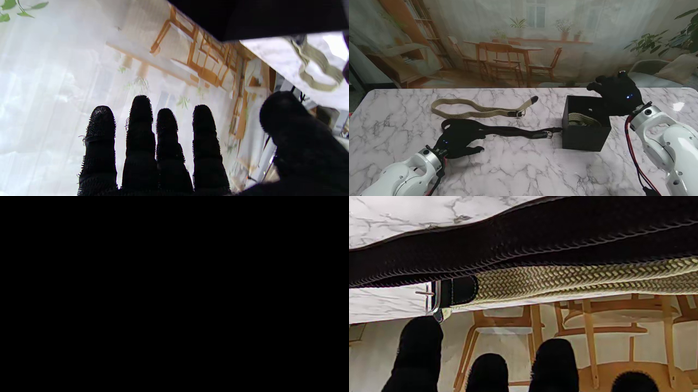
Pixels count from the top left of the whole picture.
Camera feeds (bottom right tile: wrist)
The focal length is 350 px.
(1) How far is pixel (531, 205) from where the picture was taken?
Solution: 21.9cm
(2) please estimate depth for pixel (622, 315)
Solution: 65.7cm
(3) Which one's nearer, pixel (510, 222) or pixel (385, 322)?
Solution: pixel (510, 222)
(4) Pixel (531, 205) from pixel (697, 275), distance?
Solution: 17.8cm
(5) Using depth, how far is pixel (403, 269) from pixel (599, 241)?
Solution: 13.8cm
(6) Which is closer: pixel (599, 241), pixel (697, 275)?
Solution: pixel (599, 241)
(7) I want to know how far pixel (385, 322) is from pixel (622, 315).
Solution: 54.0cm
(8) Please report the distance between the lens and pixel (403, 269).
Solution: 24.8cm
